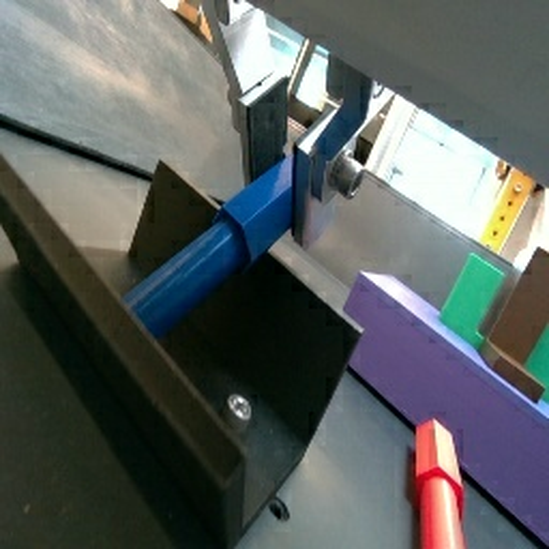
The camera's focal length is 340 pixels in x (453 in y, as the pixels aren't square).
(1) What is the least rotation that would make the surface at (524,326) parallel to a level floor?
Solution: 89 deg.
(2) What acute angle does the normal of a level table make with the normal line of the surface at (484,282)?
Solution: 89 deg.
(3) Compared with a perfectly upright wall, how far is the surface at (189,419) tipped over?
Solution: 35 deg.
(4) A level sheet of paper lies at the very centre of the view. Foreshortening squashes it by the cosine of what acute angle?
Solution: 78 deg.
